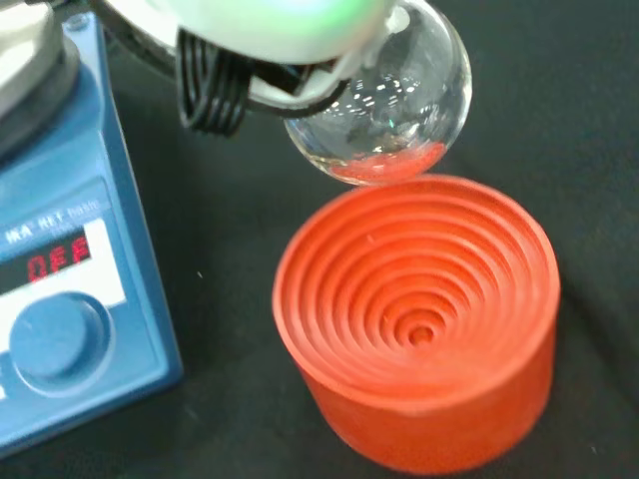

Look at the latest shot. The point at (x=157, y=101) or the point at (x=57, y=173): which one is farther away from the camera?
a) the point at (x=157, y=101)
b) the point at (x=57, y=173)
a)

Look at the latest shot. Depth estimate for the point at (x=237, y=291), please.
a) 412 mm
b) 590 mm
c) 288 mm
c)

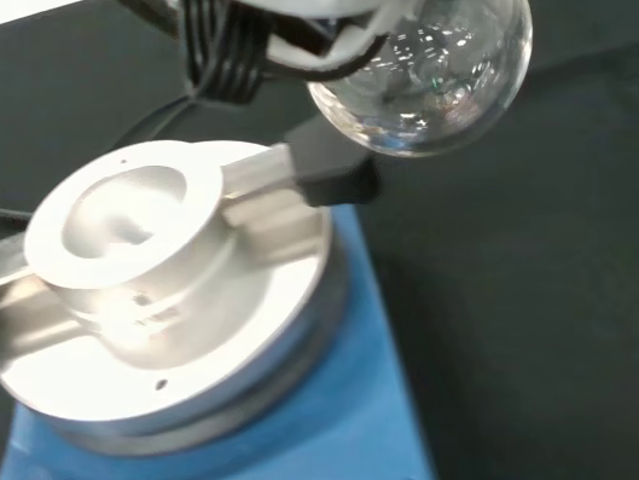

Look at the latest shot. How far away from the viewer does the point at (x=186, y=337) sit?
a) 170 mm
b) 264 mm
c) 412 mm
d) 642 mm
b)

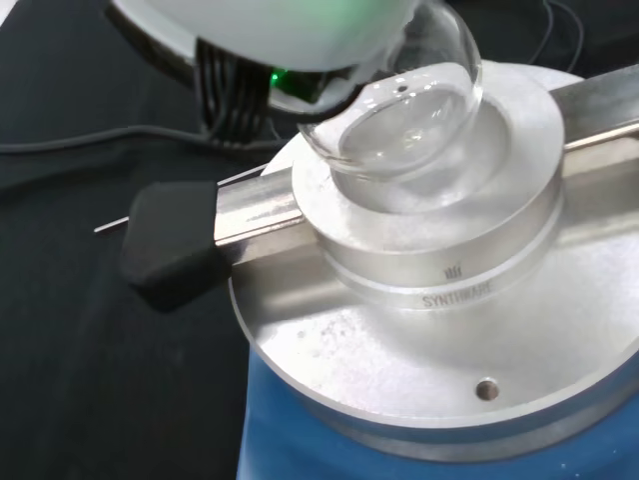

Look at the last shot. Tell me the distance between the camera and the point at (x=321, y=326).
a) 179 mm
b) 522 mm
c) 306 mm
a)

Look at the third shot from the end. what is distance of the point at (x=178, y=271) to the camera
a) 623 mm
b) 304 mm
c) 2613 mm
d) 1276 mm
b)

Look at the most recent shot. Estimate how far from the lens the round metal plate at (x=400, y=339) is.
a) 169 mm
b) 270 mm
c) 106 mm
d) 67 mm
a)

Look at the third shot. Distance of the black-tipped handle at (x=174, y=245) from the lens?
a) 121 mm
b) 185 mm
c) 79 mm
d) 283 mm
b)

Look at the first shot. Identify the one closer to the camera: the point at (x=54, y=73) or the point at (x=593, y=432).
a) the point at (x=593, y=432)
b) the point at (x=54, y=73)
a)

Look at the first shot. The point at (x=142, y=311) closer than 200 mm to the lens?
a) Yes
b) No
b)

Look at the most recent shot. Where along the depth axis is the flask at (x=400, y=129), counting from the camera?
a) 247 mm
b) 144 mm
b)

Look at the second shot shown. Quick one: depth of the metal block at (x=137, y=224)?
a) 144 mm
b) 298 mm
b)

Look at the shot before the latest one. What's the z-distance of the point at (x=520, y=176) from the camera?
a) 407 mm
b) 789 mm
a)

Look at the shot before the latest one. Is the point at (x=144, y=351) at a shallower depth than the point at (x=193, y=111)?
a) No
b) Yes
b)

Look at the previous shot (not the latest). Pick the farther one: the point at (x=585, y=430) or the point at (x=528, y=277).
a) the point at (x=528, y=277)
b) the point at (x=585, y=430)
a)

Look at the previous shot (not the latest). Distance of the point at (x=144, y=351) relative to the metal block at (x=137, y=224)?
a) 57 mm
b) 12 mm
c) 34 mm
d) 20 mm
a)

